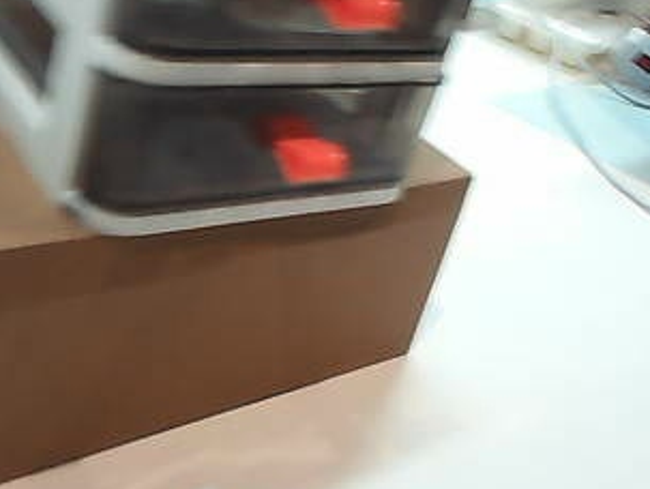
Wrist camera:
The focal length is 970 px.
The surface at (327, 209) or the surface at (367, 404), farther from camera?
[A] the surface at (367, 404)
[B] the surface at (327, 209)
[A]
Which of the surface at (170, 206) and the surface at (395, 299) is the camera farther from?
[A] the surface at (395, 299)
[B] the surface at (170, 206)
[A]
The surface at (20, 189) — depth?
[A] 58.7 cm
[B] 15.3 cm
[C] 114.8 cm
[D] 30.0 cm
[D]
